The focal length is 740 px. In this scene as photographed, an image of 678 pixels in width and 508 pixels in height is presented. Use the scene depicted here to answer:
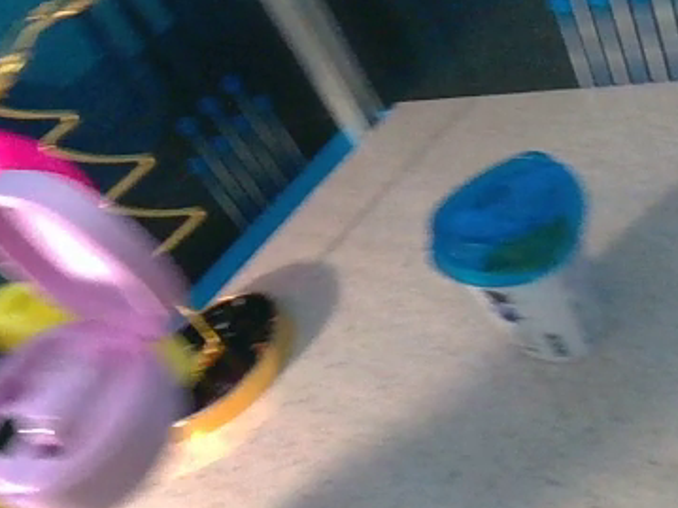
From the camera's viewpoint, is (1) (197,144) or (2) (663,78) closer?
(2) (663,78)

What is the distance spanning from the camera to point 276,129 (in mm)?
896

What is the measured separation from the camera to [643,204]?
536mm

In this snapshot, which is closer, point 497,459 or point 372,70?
point 497,459

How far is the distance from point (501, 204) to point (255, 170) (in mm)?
476

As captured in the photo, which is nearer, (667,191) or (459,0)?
(667,191)

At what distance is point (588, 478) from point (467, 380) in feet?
0.400

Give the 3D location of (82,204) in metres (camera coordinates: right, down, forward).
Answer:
(-0.046, -0.009, 0.137)

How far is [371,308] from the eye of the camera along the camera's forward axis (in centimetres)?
61.7

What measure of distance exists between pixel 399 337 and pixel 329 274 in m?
0.142

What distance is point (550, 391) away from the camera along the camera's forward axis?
449 millimetres

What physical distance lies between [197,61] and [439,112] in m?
0.268

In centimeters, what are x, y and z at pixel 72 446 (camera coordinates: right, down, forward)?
(-4.9, 3.6, 13.6)

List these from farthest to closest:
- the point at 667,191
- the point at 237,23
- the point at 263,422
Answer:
1. the point at 237,23
2. the point at 263,422
3. the point at 667,191

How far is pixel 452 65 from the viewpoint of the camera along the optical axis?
31.81 inches

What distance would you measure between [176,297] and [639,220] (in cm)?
45.7

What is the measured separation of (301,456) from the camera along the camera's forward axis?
1.715 feet

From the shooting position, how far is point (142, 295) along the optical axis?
138 mm

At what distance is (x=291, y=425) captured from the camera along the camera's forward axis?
554 mm

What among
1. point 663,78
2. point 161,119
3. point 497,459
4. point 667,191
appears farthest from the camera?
point 161,119

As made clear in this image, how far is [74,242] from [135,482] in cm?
4.7

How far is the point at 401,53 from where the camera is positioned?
2.791ft

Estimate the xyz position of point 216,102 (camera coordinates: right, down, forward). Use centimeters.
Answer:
(-13.5, -16.5, 84.5)
